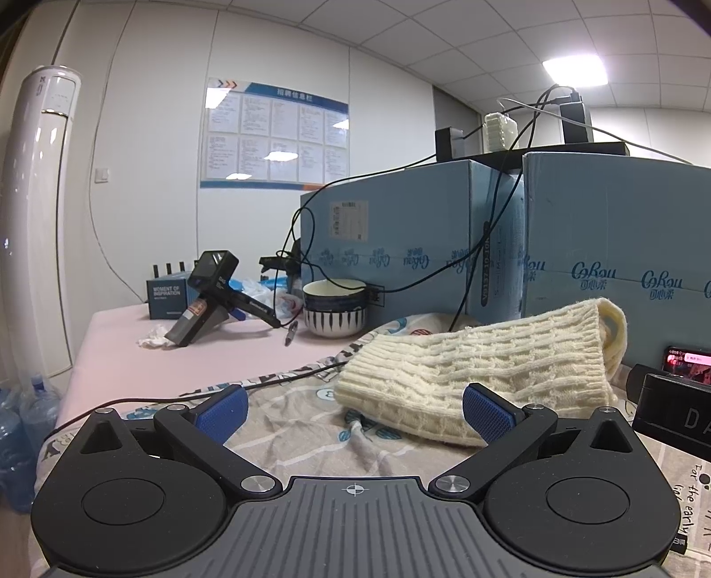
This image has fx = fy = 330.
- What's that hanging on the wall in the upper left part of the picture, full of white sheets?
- A notice board
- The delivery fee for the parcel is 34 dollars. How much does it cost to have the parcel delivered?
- 34 dollars
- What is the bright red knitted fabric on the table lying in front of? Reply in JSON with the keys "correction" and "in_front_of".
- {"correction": "The knitted fabric is cream, not bright red", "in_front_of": "large blue boxes"}
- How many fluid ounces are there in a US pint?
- 16 fluid ounces
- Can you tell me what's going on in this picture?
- A black and grey gripper with blue pads faces a cloth-covered table holding a cream knitted fabric, a bowl, a handheld device and large blue boxes, with a notice board on the wall behind.
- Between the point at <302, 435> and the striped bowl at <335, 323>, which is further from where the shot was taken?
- the striped bowl
